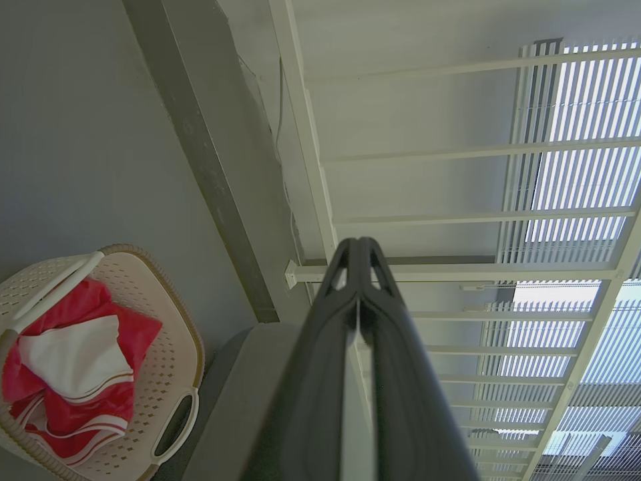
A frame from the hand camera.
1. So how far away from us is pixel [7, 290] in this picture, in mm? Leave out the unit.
355
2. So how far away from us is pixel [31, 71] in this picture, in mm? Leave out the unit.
428
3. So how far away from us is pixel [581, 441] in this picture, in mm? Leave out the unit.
1515
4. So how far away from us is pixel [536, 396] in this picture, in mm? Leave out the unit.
1256
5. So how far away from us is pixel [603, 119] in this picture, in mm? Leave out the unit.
703
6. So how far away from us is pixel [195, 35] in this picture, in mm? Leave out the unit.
646
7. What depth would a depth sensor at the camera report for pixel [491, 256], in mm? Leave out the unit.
1089
